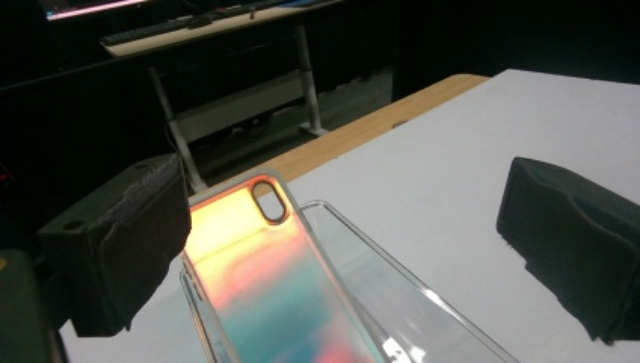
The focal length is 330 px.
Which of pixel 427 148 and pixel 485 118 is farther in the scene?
pixel 485 118

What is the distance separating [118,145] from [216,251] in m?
1.49

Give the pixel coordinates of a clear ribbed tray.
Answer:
(400,297)

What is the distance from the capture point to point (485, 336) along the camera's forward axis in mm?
199

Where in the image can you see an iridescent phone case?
(278,295)

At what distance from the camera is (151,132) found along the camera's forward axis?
4.831ft

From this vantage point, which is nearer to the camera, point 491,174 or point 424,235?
point 424,235

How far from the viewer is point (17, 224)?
1.13 metres

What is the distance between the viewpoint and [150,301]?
265 millimetres

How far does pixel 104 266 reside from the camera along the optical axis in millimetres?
60

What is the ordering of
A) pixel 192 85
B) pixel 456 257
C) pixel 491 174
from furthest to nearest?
pixel 192 85
pixel 491 174
pixel 456 257

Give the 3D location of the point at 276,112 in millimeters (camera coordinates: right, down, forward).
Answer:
(-285, -458, 2175)

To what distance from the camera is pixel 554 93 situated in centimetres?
46.9

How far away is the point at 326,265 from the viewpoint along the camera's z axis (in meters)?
0.20

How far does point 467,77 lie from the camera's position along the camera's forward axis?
0.63m

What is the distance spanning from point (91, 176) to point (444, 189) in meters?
1.55

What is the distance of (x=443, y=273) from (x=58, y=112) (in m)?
1.57

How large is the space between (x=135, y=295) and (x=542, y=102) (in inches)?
21.13

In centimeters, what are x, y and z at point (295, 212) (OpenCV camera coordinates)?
(-1.6, 1.9, 21.0)
